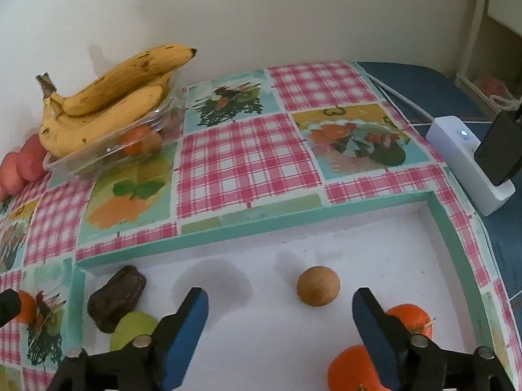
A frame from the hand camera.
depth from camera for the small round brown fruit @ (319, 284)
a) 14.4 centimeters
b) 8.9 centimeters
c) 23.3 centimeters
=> a
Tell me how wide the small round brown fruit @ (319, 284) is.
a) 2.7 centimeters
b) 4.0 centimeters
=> a
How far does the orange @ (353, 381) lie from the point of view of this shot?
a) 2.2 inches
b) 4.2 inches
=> b
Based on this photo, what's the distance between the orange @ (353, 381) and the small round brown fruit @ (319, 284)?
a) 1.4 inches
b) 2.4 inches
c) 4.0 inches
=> b
